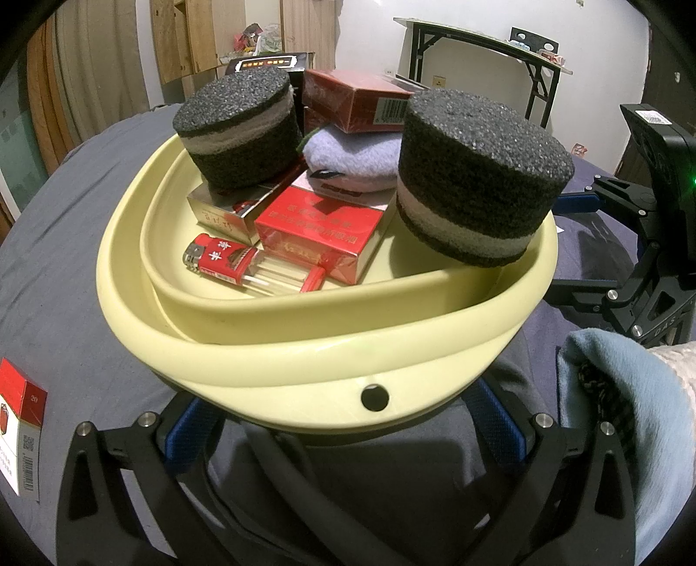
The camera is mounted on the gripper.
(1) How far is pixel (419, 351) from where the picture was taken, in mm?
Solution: 68 mm
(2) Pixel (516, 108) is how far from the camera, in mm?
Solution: 1194 mm
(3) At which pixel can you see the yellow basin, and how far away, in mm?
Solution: (305, 357), 66 mm
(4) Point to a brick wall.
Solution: I don't see the brick wall anywhere in the frame.
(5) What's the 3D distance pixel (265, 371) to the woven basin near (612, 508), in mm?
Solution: No woven basin in view, so I can't say.
